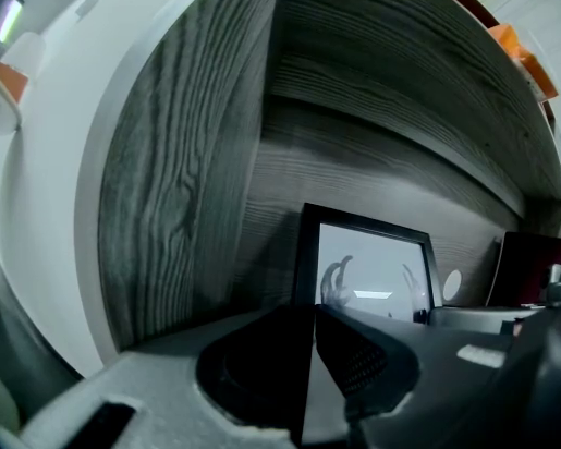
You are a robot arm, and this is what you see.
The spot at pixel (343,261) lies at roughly 4.8 inches from the camera.
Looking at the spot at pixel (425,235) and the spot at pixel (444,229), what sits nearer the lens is the spot at pixel (425,235).
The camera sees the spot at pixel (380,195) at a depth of 6.1 inches.
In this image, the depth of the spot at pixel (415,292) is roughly 4.5 inches.
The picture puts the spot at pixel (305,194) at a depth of 6.1 inches.
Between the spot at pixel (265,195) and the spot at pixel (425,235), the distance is 6.6 inches.
